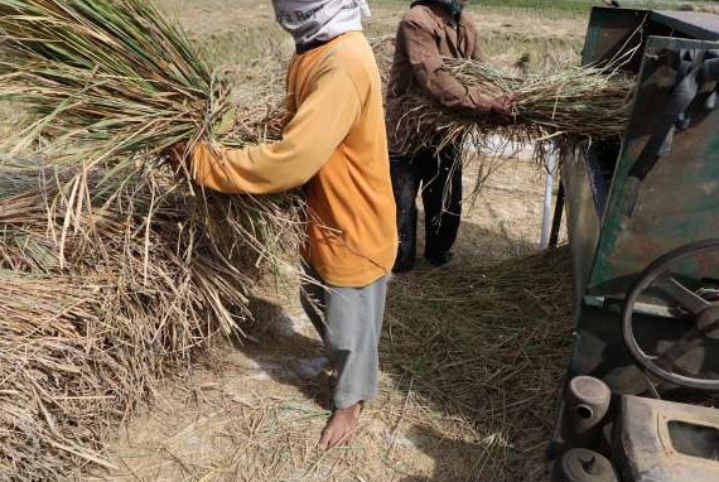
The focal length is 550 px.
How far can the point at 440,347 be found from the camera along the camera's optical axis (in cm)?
319

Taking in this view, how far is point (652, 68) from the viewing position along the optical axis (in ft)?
5.32

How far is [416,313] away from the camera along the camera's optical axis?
3492 millimetres

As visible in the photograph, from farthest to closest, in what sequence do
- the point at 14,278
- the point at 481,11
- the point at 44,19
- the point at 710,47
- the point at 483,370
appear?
the point at 481,11 > the point at 483,370 > the point at 14,278 > the point at 44,19 > the point at 710,47

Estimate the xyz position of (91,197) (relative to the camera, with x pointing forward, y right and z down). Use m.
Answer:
(2.42, -1.09, -0.18)

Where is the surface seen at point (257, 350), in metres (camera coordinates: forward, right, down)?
(3.15, -0.55, 0.60)

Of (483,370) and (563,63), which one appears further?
(563,63)

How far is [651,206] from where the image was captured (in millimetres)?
1761

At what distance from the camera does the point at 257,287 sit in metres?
3.43

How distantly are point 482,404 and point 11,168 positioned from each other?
2.51m

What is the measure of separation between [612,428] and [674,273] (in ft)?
1.88

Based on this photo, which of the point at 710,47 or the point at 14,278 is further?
the point at 14,278

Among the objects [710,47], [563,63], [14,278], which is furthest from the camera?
[563,63]

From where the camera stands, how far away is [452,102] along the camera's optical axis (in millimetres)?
2710

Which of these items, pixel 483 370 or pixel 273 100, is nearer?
pixel 273 100

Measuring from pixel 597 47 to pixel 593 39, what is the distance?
65 millimetres

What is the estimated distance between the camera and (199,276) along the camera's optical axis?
8.06ft

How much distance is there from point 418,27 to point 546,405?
81.9 inches

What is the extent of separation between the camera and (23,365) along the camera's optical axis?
79.1 inches

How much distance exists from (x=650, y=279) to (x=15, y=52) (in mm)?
2211

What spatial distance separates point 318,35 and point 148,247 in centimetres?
104

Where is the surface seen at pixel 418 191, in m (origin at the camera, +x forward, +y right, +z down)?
(3.49, 0.38, -0.32)

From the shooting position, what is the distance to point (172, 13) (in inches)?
81.4
